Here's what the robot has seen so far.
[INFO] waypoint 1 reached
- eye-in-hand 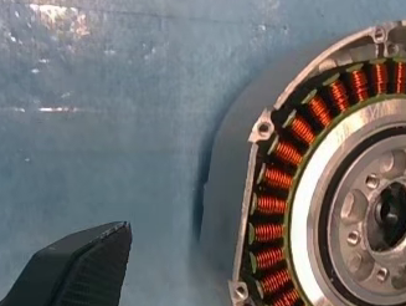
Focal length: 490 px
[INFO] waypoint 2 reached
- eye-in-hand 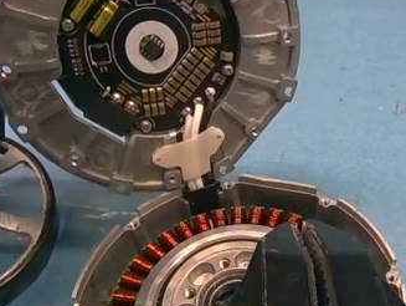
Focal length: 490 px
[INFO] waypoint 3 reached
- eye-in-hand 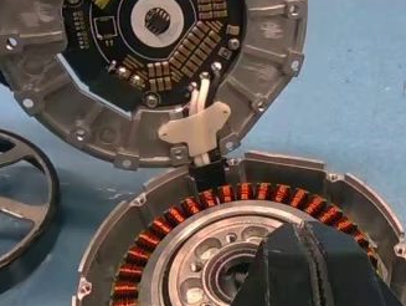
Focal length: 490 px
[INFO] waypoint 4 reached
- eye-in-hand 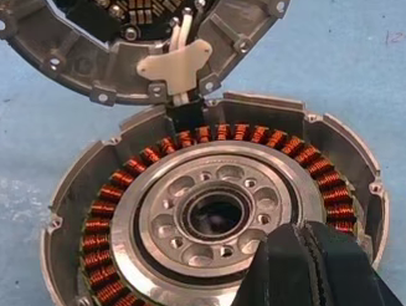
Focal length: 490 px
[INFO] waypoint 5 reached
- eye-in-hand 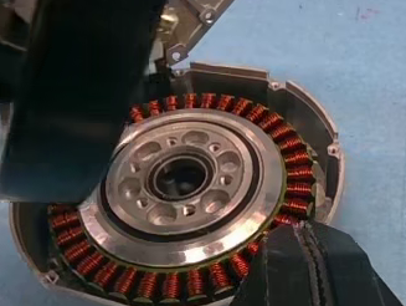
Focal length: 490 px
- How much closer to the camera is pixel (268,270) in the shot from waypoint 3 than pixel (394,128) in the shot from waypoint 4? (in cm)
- 12 centimeters
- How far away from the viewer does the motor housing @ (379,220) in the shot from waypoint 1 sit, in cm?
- Approximately 14 centimeters
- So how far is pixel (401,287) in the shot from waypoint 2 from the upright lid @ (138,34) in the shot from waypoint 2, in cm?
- Approximately 11 centimeters
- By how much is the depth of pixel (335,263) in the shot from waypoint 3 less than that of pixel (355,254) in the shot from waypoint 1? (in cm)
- 5 centimeters
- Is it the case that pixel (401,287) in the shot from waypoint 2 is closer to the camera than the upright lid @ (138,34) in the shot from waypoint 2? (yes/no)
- Yes
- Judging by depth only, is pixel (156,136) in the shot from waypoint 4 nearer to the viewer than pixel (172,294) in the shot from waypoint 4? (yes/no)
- No
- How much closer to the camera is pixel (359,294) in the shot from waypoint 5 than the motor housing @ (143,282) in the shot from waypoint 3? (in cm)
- 8 centimeters
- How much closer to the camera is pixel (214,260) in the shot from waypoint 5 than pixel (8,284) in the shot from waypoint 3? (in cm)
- 5 centimeters
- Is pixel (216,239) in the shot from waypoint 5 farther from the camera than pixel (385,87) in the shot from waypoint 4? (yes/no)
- No
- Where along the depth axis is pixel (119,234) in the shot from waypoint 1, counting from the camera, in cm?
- Approximately 10 centimeters
